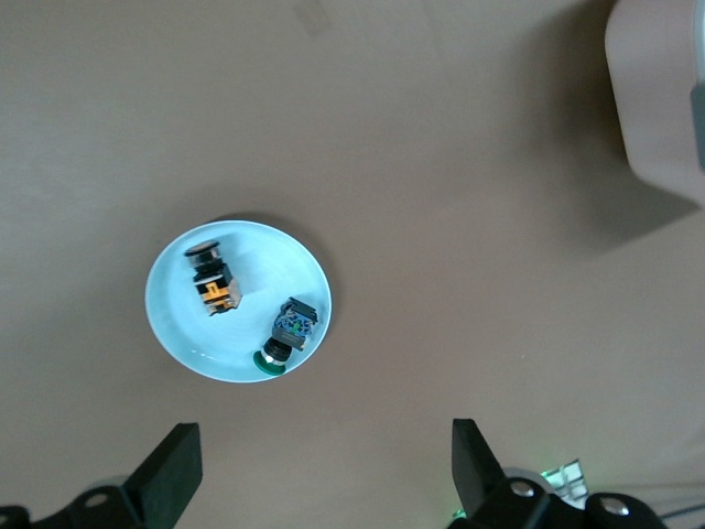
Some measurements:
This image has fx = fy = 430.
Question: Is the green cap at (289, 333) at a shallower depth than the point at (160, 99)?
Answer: no

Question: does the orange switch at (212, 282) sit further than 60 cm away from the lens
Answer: no

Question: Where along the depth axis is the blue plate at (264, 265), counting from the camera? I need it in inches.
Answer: 17

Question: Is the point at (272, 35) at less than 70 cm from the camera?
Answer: yes

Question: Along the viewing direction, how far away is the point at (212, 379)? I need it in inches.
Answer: 19

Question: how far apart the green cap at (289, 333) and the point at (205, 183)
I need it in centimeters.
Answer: 17

